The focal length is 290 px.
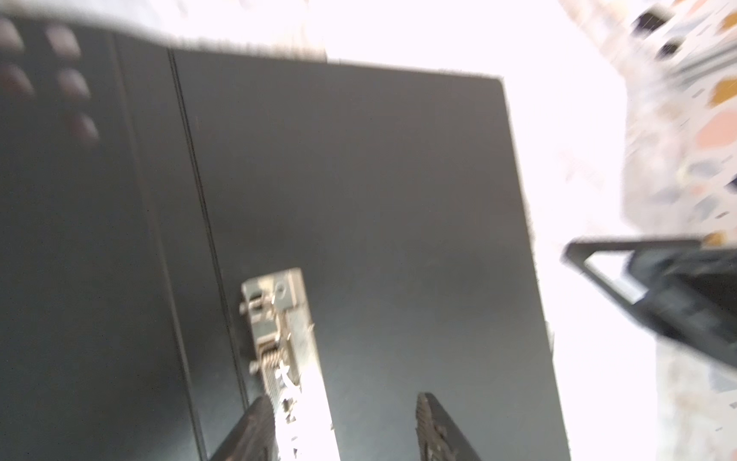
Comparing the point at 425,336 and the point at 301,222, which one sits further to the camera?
the point at 425,336

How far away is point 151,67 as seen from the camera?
0.376ft

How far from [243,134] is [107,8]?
66mm

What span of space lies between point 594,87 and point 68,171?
467mm

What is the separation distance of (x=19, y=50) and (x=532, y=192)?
0.31 meters

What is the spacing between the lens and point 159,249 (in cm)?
10.6

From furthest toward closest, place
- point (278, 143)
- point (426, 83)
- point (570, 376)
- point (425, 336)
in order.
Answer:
point (570, 376)
point (426, 83)
point (425, 336)
point (278, 143)

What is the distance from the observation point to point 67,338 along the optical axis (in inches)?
3.46

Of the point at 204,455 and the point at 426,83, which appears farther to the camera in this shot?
the point at 426,83

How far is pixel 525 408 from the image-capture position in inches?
8.61

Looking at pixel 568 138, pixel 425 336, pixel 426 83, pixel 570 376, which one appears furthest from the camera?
pixel 568 138

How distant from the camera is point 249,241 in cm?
12.7

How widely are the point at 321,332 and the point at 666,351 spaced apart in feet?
1.55

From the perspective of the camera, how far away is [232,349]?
0.12m

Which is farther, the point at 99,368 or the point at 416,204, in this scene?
the point at 416,204

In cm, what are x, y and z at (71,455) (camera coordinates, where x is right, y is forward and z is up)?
(-9.9, 8.3, -7.0)

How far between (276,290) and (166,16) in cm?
12.3

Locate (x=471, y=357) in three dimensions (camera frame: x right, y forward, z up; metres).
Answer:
(0.069, 0.195, -0.080)

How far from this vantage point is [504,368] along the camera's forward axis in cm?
21.1

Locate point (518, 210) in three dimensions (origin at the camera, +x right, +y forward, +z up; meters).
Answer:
(0.122, 0.247, 0.014)

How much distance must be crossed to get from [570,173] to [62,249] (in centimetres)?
37.6

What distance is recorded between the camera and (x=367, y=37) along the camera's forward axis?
18.6 cm

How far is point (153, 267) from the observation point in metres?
0.10
